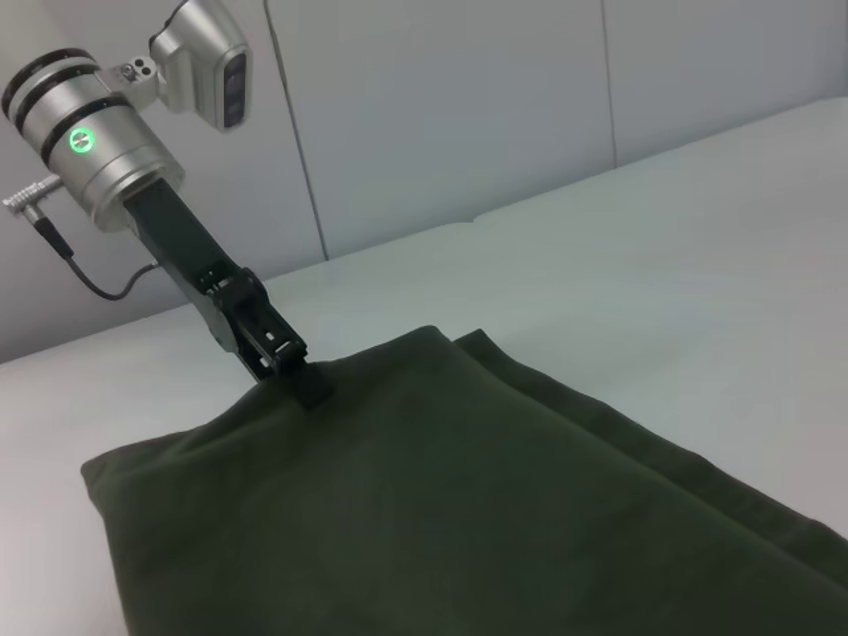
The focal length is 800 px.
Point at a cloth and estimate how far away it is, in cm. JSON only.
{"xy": [460, 496], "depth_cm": 38.5}
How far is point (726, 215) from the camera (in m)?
0.72
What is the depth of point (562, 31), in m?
0.89
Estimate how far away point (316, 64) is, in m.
0.78
